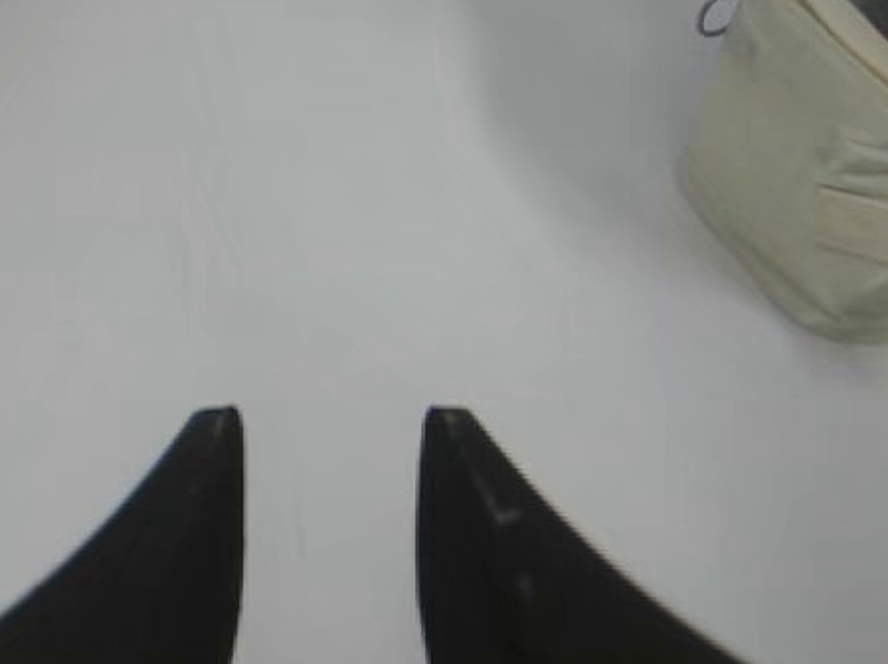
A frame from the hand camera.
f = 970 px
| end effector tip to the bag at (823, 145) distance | 14.0 inches |
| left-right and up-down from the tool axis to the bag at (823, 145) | right by 8.1 inches, down by 1.7 inches |
